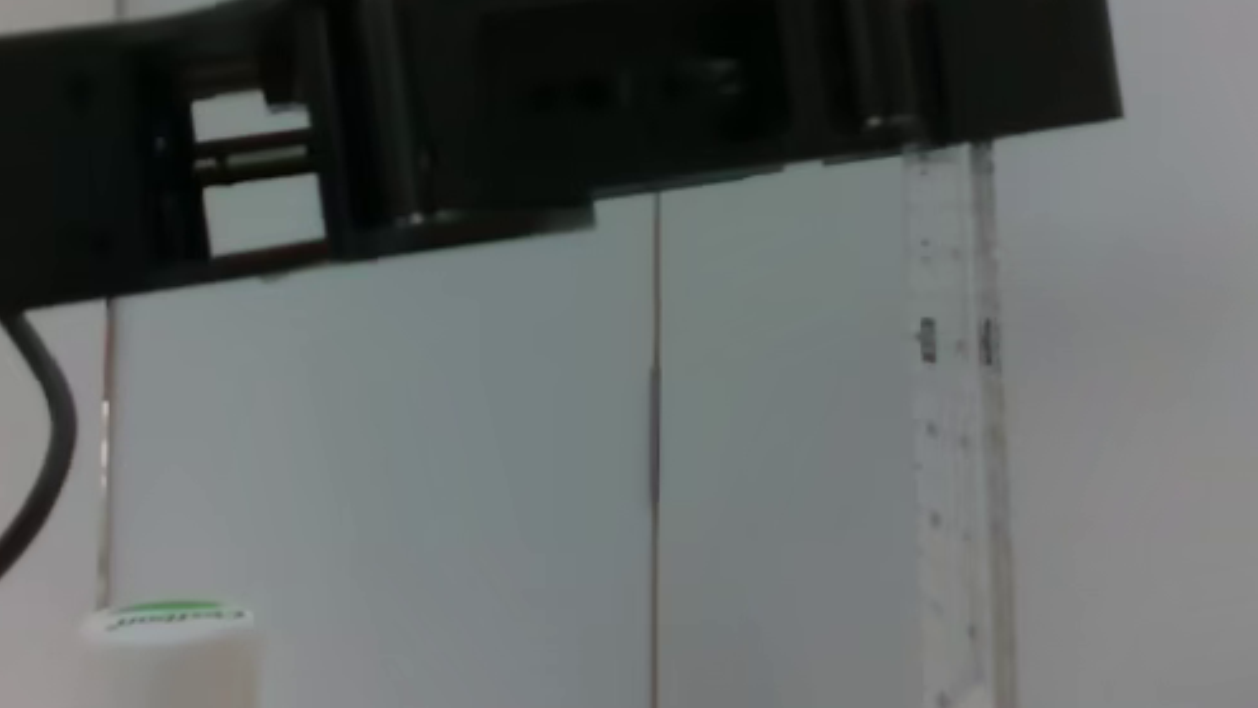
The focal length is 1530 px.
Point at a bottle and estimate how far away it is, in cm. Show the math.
Location: (166, 686)
Edge pixels: (74, 694), (259, 694)
Size in the image = 259 - 74 = 185 px
Actual size ~ 3.1 cm
Distance = focal length * actual size / size in the image = 1530 * 3.1 / 185 = 25.6 cm
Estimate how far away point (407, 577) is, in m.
0.64
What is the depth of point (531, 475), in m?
0.59
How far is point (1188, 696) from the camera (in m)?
0.40
